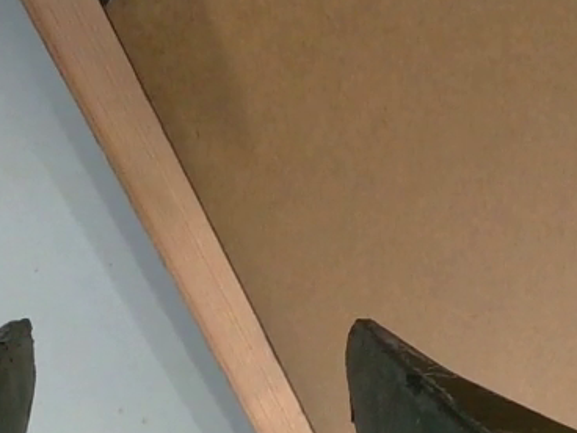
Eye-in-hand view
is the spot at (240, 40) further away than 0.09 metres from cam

yes

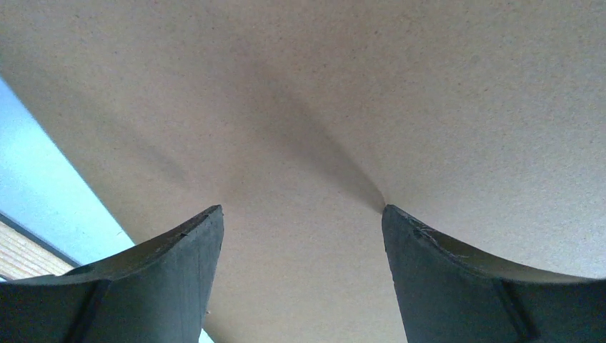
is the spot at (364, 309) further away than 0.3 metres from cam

no

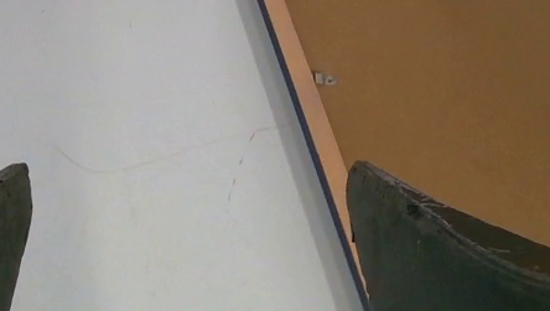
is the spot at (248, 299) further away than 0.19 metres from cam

yes

